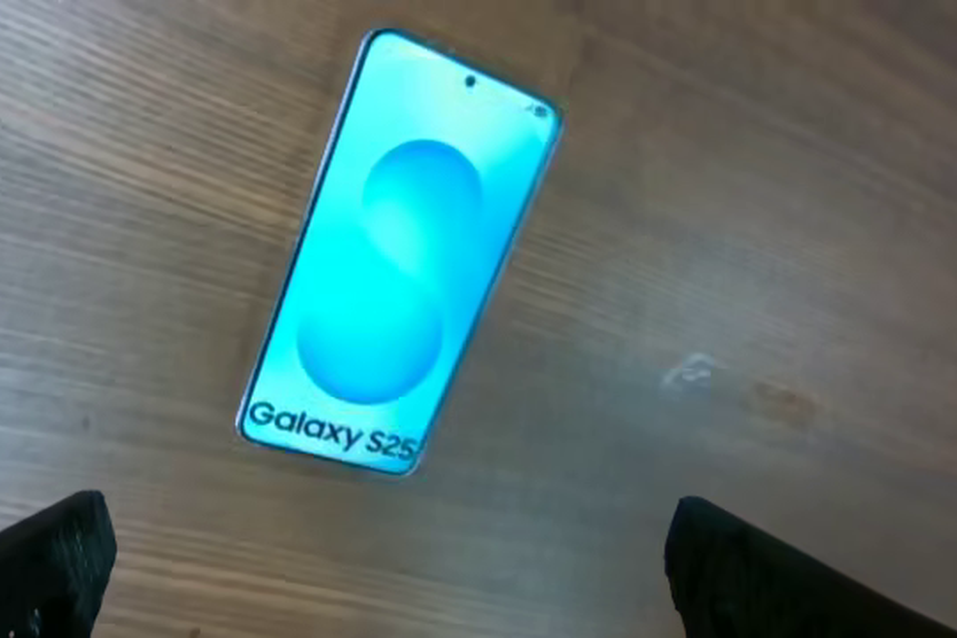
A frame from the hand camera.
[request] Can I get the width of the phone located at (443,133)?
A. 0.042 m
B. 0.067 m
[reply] B
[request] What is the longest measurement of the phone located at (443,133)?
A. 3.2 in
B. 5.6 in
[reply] B
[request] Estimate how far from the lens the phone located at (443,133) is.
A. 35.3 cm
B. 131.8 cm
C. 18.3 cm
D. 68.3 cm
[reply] C
